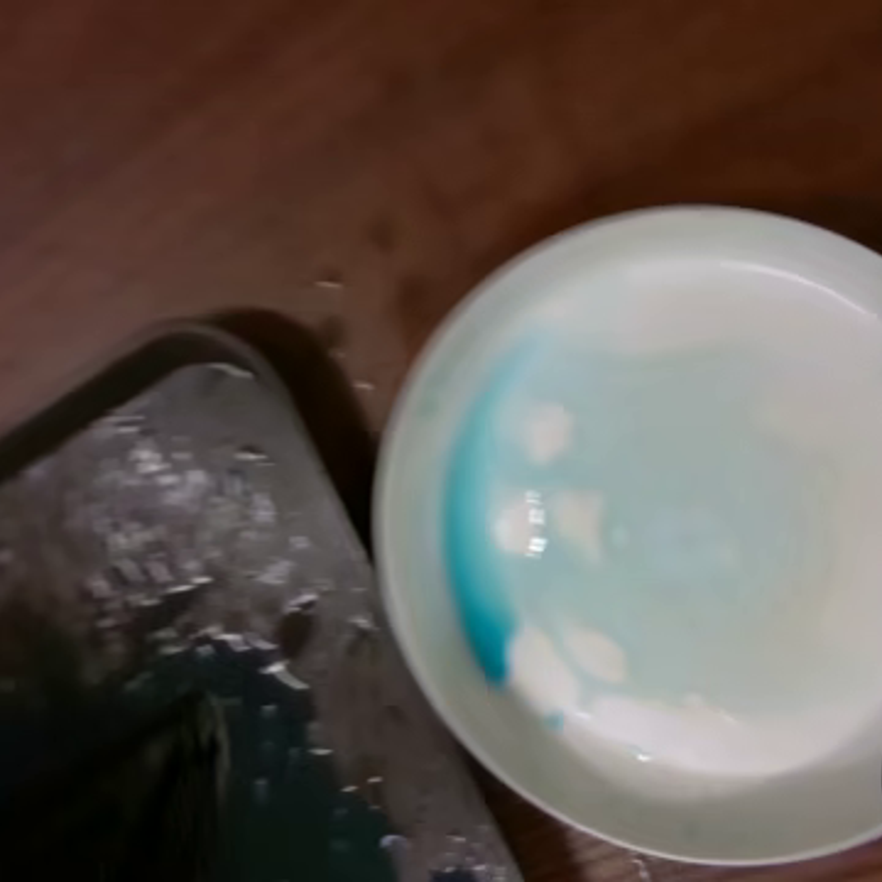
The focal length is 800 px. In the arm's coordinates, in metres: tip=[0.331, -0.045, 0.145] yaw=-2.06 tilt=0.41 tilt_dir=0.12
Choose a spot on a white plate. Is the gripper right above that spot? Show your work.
White plate: at (723, 530)
Spot straight below the gripper: (680, 505)
Error right in the picture ≈ 0.013 m
Error up in the picture ≈ -0.008 m
Picture right, in the arm's axes = (cos(yaw), sin(yaw)) = (cos(-2.06), sin(-2.06)) = (-0.470, -0.883)
Picture up, in the arm's axes = (-sin(yaw), cos(yaw)) = (0.883, -0.470)
Move = error right * picture right + error up * picture up = 0.013 * (-0.470, -0.883) + (-0.008) * (0.883, -0.470) = (-0.013, -0.008) m
New position = tip + move = (0.331, -0.045) + (-0.013, -0.008) = (0.318, -0.053) m
Distance to move = sqrt((-0.013)^2 + (-0.008)^2) = 0.015 m
Lined up (within 0.02 m)? 0.015 < 0.02, so yes
